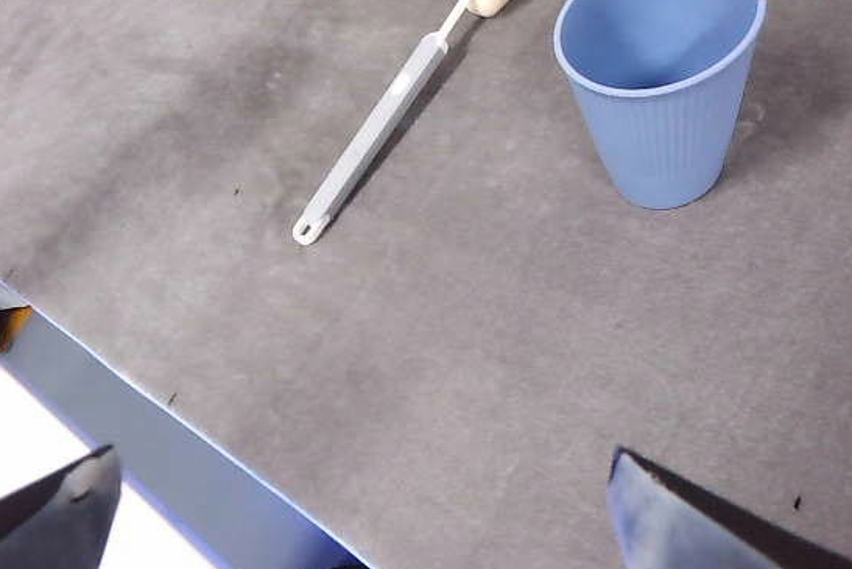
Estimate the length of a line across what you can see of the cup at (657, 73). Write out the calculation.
Real span ≈ 8.4 cm
Opposite edges: (553, 46), (743, 95)
Span in pixels = √((743 - 553)² + (95 - 46)²) = 196 px
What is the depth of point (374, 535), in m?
0.364
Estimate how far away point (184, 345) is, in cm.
46.8
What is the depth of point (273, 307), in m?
0.452
